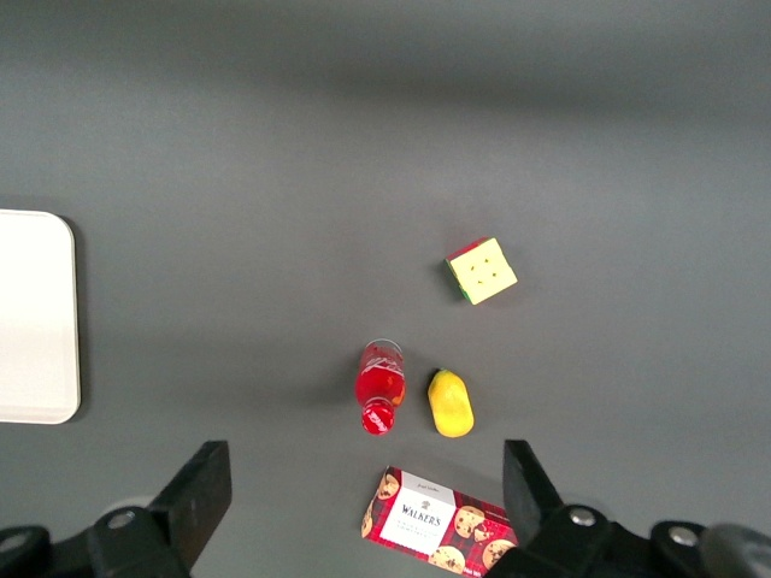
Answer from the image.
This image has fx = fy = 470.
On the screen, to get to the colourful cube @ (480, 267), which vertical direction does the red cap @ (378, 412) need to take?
up
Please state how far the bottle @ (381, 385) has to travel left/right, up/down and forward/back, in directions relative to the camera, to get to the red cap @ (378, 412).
left by 0.0 in / down by 0.5 in / back by 1.9 in
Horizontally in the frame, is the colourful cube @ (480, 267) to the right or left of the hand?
right
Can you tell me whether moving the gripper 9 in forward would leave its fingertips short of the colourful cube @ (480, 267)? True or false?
true
